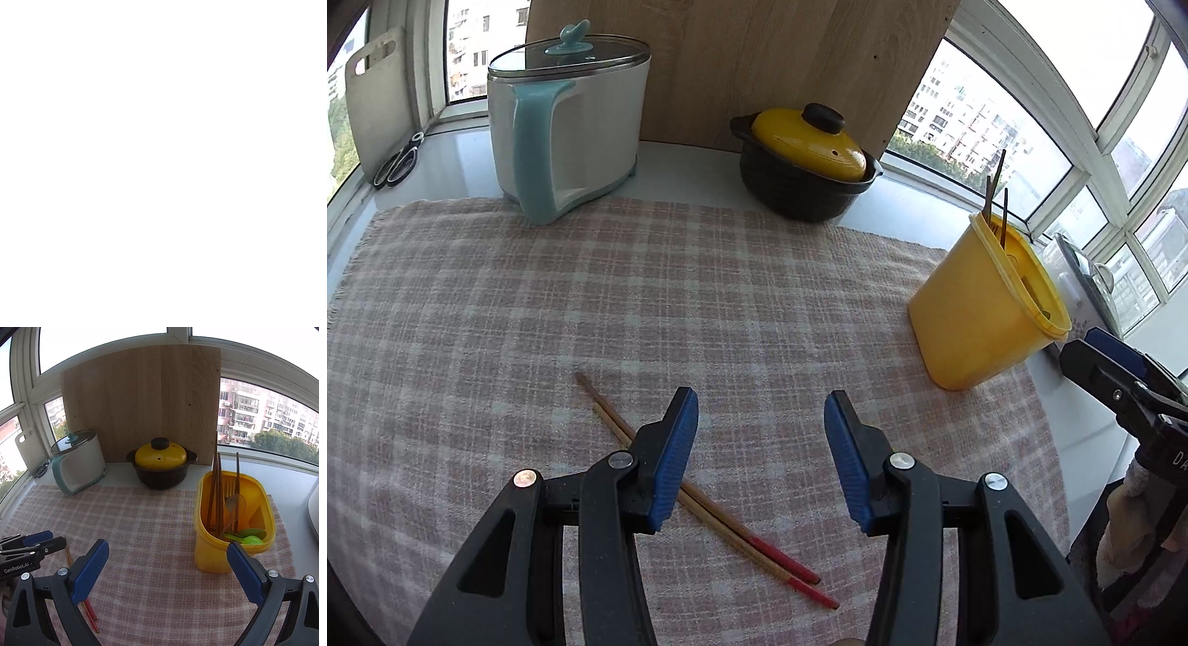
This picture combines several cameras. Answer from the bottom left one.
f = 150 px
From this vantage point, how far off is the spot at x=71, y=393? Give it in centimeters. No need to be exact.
41 cm.
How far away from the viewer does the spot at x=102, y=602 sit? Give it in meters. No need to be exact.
0.21 m.
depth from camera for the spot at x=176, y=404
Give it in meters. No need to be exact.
0.41 m.
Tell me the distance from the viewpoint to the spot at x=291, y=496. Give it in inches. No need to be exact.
14 in.
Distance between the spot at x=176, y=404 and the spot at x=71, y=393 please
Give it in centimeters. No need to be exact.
38 cm.
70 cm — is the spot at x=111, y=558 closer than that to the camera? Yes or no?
Yes.
